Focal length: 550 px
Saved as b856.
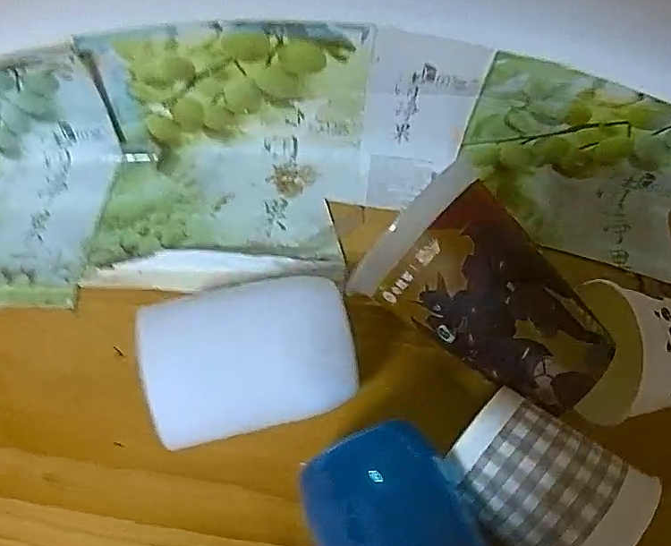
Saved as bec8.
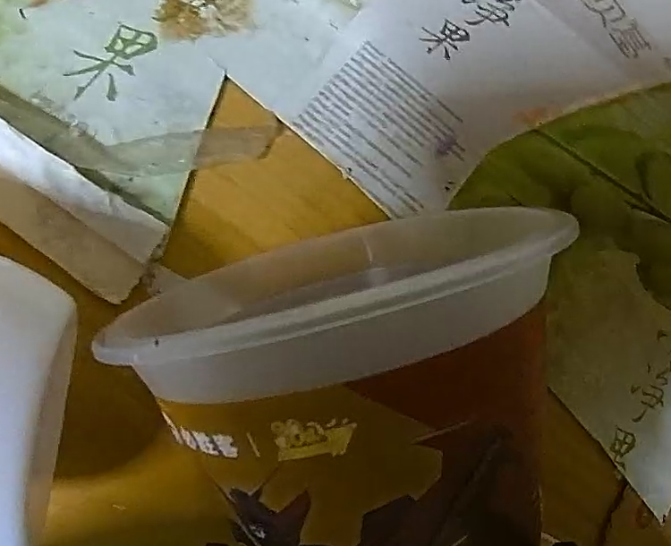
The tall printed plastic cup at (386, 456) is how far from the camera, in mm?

72 mm

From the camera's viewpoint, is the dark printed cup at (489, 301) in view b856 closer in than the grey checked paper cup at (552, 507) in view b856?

nope

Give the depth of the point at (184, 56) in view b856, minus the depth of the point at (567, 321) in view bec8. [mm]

93 mm

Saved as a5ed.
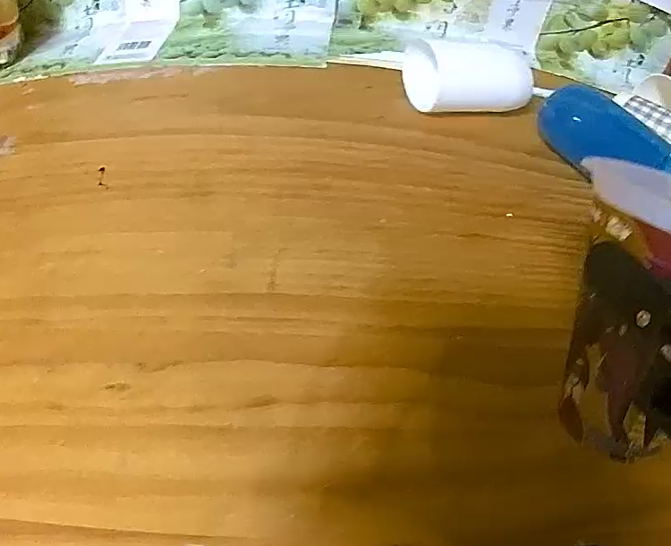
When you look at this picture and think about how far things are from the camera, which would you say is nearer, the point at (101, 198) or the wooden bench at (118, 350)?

the wooden bench at (118, 350)

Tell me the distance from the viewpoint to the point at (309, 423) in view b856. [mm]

249 mm

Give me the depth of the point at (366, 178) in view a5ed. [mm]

347 mm

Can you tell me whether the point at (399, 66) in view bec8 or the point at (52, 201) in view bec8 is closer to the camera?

the point at (52, 201) in view bec8

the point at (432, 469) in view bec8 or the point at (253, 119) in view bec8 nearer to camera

the point at (432, 469) in view bec8

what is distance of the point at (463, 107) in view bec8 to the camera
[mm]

153 mm

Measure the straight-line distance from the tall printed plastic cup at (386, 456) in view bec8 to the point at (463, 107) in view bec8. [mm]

114 mm

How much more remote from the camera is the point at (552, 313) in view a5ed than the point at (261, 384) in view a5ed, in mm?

45 mm

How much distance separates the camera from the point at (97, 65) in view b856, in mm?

267 mm

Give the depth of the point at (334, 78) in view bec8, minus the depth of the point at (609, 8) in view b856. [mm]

-62 mm

